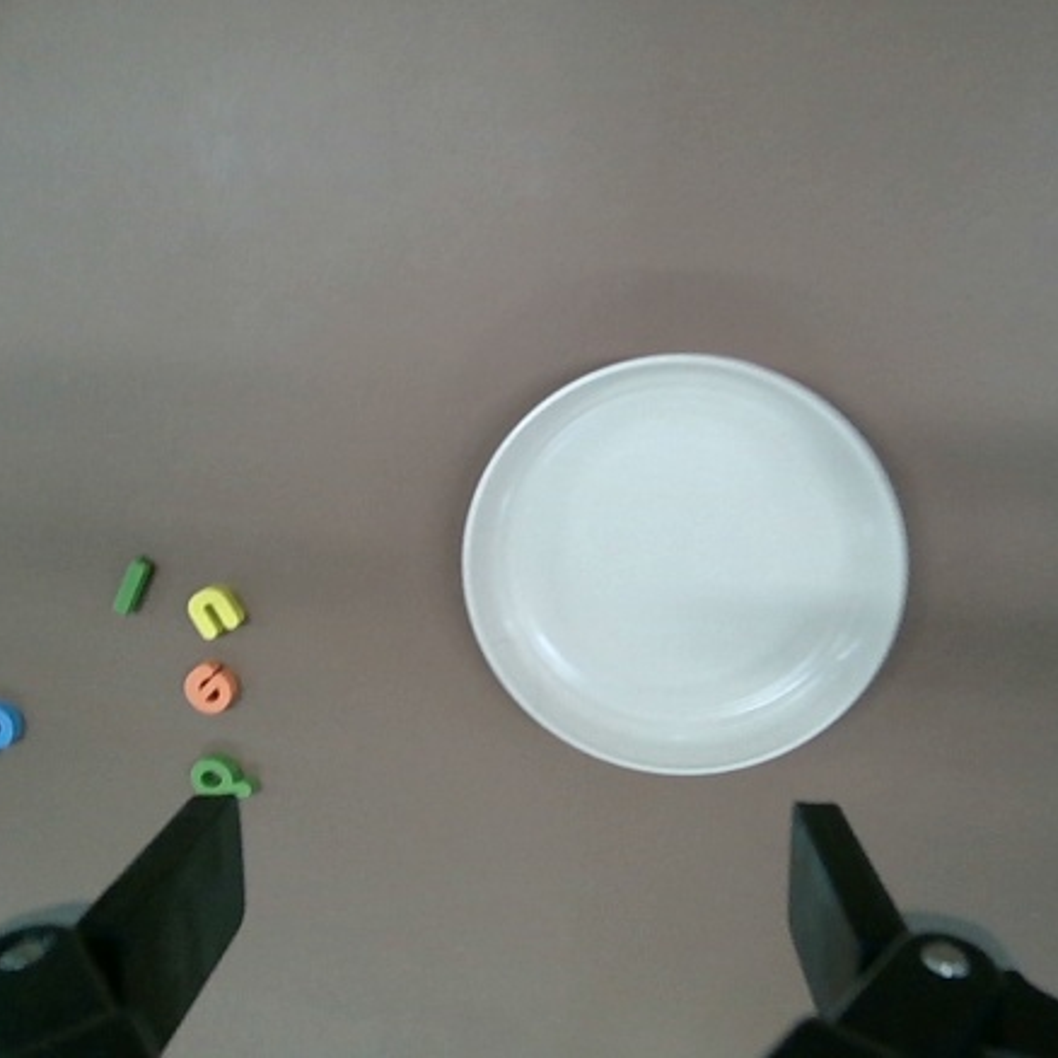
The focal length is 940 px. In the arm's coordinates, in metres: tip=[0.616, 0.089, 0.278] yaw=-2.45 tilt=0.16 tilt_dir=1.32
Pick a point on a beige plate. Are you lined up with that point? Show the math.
Beige plate: at (689, 564)
Where the gripper would land: (633, 487)
Error right in the picture ~ 0.026 m
Error up in the picture ~ -0.037 m
Picture right, in the arm's axes = (cos(yaw), sin(yaw)) = (cos(-2.45), sin(-2.45)) = (-0.770, -0.638)
Picture up, in the arm's axes = (-sin(yaw), cos(yaw)) = (0.638, -0.770)
Move = error right * picture right + error up * picture up = 0.026 * (-0.770, -0.638) + (-0.037) * (0.638, -0.770) = (-0.044, 0.012) m
Target = tip + move = (0.616, 0.089) + (-0.044, 0.012) = (0.572, 0.101) m
Distance to move = sqrt((-0.044)**2 + 0.012**2) = 0.046 m
Lined up (within 0.02 m)? 0.046 >= 0.02, so no
